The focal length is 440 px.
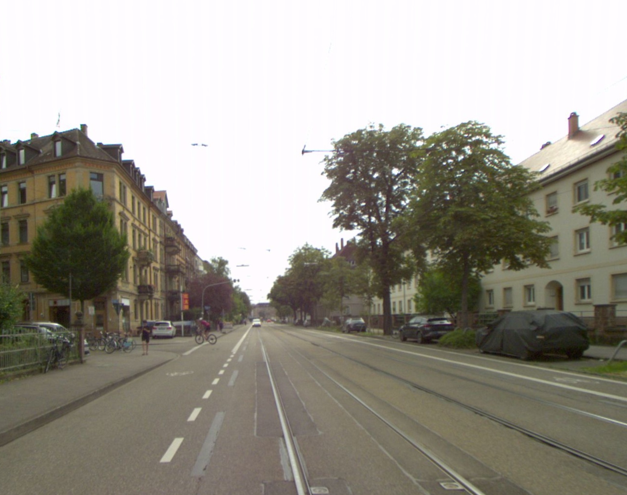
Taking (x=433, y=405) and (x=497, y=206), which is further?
(x=497, y=206)

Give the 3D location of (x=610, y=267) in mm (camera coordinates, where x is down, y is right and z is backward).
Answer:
(1398, 16327, -27392)

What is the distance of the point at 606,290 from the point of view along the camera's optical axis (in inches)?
1084

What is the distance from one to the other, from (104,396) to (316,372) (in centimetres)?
609

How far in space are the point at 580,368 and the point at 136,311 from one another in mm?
38264

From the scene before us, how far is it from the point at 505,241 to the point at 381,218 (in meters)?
13.6

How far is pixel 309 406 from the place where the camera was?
8.00m

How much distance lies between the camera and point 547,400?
28.6 ft

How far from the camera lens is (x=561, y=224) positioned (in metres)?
31.7

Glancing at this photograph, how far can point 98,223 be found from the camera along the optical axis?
23214mm

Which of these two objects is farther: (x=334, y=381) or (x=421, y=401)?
(x=334, y=381)

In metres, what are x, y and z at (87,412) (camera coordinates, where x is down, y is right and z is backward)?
(3.26, -4.53, -7.98)

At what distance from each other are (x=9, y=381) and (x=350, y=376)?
346 inches

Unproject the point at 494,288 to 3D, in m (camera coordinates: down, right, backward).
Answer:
(3.71, 14.79, -39.27)

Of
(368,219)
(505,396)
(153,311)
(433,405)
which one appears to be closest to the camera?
(433,405)

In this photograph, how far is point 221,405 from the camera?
809 centimetres

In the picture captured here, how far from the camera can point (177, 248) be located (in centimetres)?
6037

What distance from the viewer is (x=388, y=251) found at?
32651mm

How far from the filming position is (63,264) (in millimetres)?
21274

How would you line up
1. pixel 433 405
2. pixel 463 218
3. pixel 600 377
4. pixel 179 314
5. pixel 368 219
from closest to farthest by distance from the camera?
pixel 433 405 < pixel 600 377 < pixel 463 218 < pixel 368 219 < pixel 179 314

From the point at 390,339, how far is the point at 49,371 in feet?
73.0

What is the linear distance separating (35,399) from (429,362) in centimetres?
1228

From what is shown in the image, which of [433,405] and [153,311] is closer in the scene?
[433,405]
